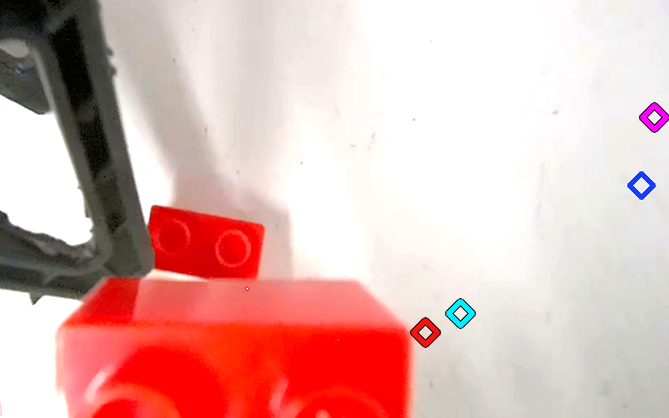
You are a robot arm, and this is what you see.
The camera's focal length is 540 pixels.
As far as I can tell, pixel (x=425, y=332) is 17.0 centimeters from the camera.
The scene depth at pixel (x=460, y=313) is 17.3 centimeters.
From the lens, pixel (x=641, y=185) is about 19.0 centimeters away.
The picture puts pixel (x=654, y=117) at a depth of 19.3 centimeters.
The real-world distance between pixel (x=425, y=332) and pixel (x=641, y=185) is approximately 7.8 centimeters.
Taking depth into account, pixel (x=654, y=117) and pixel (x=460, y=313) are 8.2 centimeters apart.
